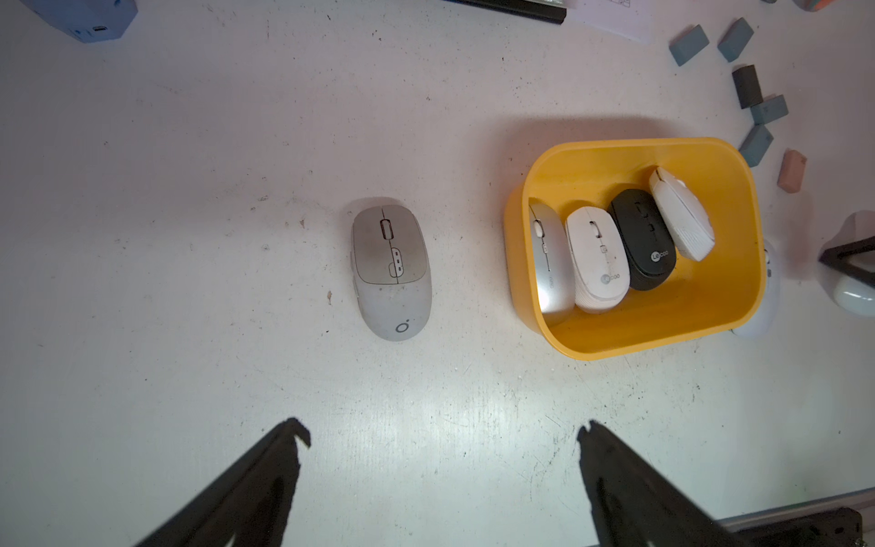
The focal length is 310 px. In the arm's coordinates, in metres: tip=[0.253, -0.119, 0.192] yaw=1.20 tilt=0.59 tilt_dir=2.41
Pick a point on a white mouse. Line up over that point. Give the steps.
White mouse: at (594, 234)
Spot straight below the gripper: (390, 346)
Offset right in the image ~ 0.194 m
Offset up in the image ~ 0.098 m
Image right, in the arm's axes = (cos(yaw), sin(yaw)) = (cos(1.20), sin(1.20)) = (0.362, 0.932)
Image up, in the arm's axes = (-sin(yaw), cos(yaw)) = (-0.932, 0.362)
Move = offset right * image right + offset up * image up = 0.194 * (0.362, 0.932) + 0.098 * (-0.932, 0.362) = (-0.021, 0.216) m
Goal = tip + move = (0.253, -0.119) + (-0.021, 0.216) = (0.232, 0.097) m
Distance to move = sqrt((-0.021)**2 + 0.216**2) = 0.217 m
Lined up to begin with (within 0.02 m)? 0.217 >= 0.02, so no
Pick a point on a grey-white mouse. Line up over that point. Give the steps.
Grey-white mouse: at (390, 257)
Spot straight below the gripper: (390, 346)
Offset right in the image ~ -0.004 m
Offset up in the image ~ 0.070 m
Image right, in the arm's axes = (cos(yaw), sin(yaw)) = (cos(1.20), sin(1.20)) = (0.362, 0.932)
Image up, in the arm's axes = (-sin(yaw), cos(yaw)) = (-0.932, 0.362)
Move = offset right * image right + offset up * image up = -0.004 * (0.362, 0.932) + 0.070 * (-0.932, 0.362) = (-0.067, 0.022) m
Goal = tip + move = (0.253, -0.119) + (-0.067, 0.022) = (0.186, -0.097) m
Distance to move = sqrt((-0.067)**2 + 0.022**2) = 0.071 m
Lined up to begin with (within 0.02 m)? 0.071 >= 0.02, so no
